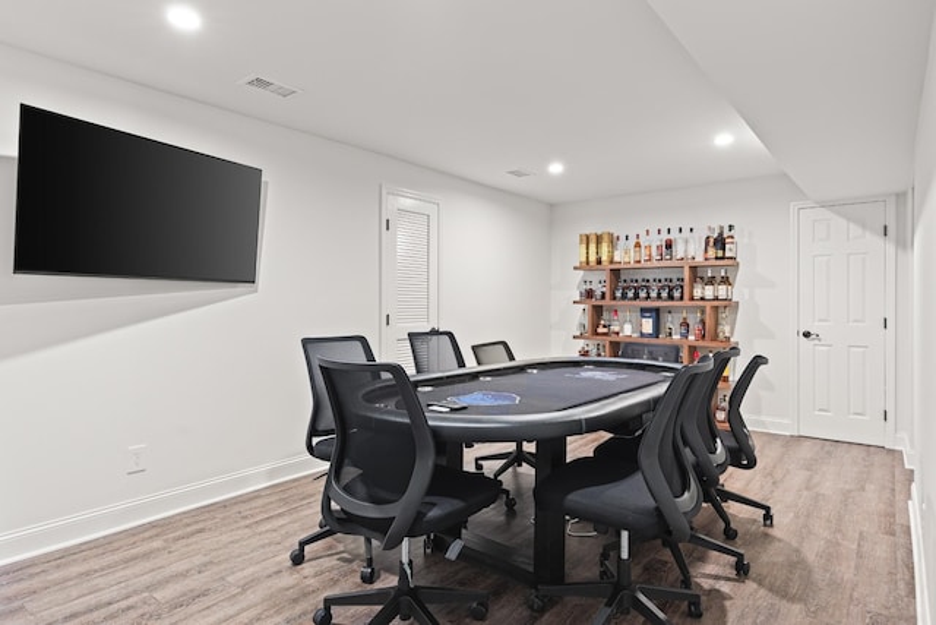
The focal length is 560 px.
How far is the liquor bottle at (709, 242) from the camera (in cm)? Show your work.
Opposite edges: (709, 225), (708, 260)
Physical size ≈ 34.1 cm
Size in the image = √((709 − 708)² + (260 − 225)²) = 35 px
Depth = focal length × physical size ÷ size in the image = 560 × 34.1 ÷ 35 = 545.6 cm
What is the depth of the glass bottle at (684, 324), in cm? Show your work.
Opposite edges: (684, 309), (684, 339)
Physical size ≈ 29.6 cm
Size in the image = 339 − 309 = 30 px
Depth = focal length × physical size ÷ size in the image = 560 × 29.6 ÷ 30 = 552.5 cm
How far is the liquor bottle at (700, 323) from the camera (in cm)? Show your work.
Opposite edges: (699, 310), (699, 340)
Physical size ≈ 30.1 cm
Size in the image = 340 − 310 = 30 px
Depth = focal length × physical size ÷ size in the image = 560 × 30.1 ÷ 30 = 561.9 cm
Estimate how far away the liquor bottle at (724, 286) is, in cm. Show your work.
Opposite edges: (724, 269), (724, 300)
Physical size ≈ 29.9 cm
Size in the image = 300 − 269 = 31 px
Depth = focal length × physical size ÷ size in the image = 560 × 29.9 ÷ 31 = 540.1 cm
